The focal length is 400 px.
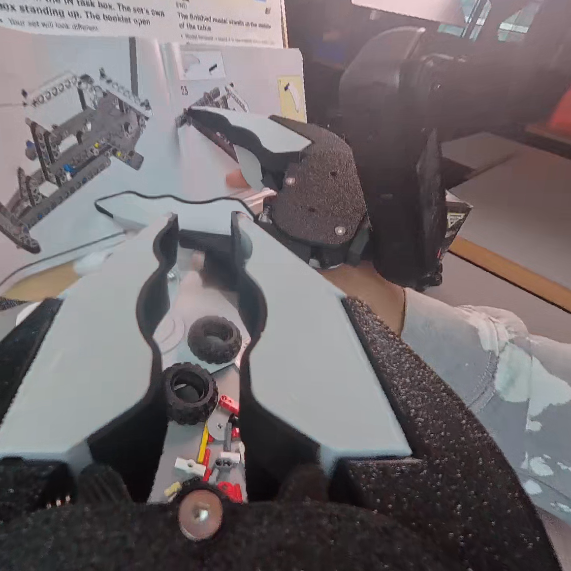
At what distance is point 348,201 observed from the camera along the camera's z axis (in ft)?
0.722

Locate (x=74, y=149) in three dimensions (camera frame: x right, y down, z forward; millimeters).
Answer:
(-124, -80, 211)

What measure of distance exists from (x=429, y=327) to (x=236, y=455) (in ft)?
0.606

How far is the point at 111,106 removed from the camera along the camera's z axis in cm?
22.7

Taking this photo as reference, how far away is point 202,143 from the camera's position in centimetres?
29.8

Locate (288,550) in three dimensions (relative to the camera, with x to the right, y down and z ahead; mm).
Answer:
(0, 32, 52)

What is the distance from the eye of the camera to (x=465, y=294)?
0.670m

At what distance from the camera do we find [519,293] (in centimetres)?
71.8

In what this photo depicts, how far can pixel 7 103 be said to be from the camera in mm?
176

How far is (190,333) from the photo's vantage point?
0.391 m

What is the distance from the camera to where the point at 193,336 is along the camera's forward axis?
15.31 inches

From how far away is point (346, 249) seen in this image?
210mm

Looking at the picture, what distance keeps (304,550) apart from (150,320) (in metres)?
0.059

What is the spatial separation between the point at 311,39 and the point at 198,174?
904mm

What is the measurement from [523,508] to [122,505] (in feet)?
0.186

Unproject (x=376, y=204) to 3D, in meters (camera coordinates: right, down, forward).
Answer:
(0.039, -0.038, 0.187)
